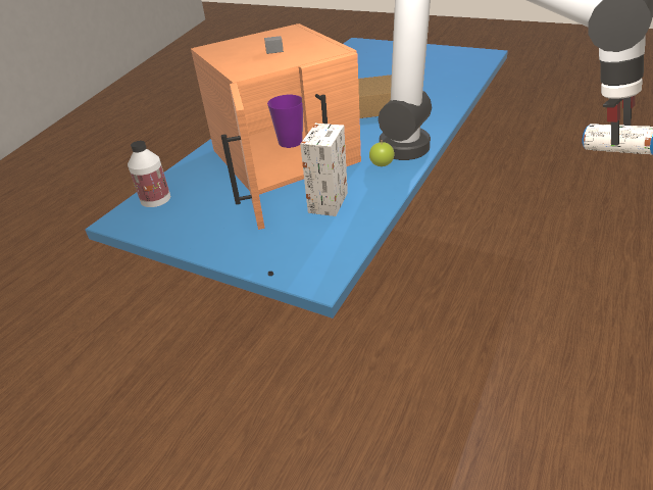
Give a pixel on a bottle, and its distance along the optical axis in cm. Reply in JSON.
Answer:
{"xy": [148, 176], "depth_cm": 113.8}

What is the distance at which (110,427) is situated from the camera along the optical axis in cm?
175.2

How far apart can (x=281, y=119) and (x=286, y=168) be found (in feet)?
0.422

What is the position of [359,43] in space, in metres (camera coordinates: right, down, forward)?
(0.127, -0.772, 1.998)

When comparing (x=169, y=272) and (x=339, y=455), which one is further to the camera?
(x=169, y=272)

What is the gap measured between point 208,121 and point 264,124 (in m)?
0.163

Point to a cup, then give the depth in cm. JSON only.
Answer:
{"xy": [287, 119], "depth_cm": 128.1}

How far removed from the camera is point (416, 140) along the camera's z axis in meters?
1.273

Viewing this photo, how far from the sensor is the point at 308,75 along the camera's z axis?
3.552 ft

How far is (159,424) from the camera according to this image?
68.83 inches

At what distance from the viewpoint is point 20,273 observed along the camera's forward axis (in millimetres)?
2444

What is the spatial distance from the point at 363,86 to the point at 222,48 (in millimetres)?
448

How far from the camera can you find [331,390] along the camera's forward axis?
180.6 centimetres

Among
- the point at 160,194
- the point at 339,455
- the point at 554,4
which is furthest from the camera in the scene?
the point at 339,455

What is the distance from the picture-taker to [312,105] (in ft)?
3.693

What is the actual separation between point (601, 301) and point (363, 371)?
0.989m

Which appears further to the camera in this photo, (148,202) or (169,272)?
(169,272)

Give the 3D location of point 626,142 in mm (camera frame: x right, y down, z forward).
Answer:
(586, -200, 1016)

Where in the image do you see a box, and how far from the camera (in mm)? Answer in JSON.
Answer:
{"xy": [324, 168], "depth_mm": 1038}

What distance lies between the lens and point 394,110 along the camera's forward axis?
1.210m
